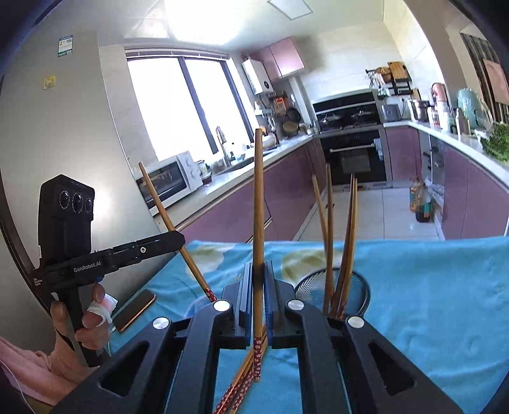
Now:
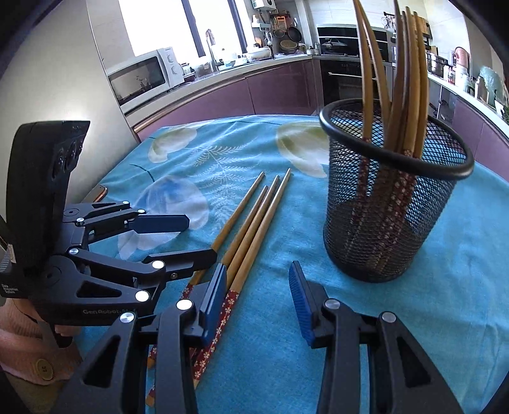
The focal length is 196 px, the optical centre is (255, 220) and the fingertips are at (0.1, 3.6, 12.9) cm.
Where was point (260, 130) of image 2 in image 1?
[270, 259]
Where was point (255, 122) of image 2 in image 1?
[267, 251]
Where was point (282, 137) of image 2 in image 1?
[285, 267]
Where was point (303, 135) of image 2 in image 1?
[299, 265]
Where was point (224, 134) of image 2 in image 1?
[245, 262]
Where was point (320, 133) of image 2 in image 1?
[311, 261]
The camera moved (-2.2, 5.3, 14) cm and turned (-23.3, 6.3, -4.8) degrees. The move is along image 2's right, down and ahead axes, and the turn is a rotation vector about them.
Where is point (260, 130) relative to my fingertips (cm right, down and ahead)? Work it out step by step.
Same point in image 1: (270, 259)
Lens distortion: too large to triangulate
Depth by eye ≈ 28.2 cm
Right of the camera ≈ 0.7 cm
Down from the camera ≈ -14.0 cm
Offset = (right, down, depth) - fingertips = (0.7, -14.0, 28.2) - (0.1, 3.6, 12.9) = (0.6, -17.6, 15.3) cm
Would the fingertips close on that exact spot? no
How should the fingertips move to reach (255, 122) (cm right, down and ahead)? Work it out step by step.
Same point in image 1: (267, 251)
Lens distortion: too large to triangulate
Depth by eye ≈ 30.2 cm
Right of the camera ≈ 0.0 cm
Down from the camera ≈ -16.6 cm
Offset = (right, down, depth) - fingertips = (0.0, -16.6, 30.2) - (0.1, 3.6, 12.9) = (-0.1, -20.2, 17.3) cm
Would the fingertips close on that exact spot? no
